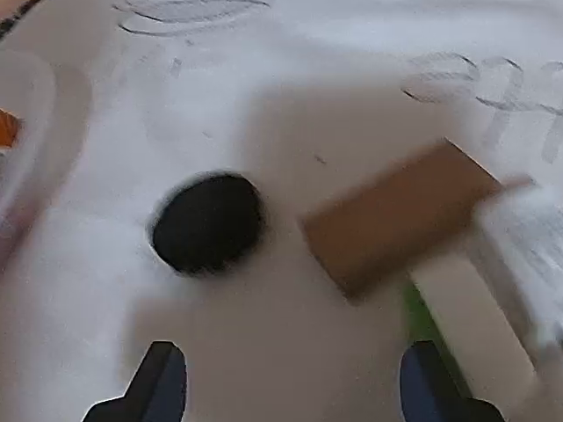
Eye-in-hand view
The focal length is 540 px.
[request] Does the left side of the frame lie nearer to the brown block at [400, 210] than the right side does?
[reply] no
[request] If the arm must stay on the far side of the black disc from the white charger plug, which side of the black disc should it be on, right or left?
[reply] left
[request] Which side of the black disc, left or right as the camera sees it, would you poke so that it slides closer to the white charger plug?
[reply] left
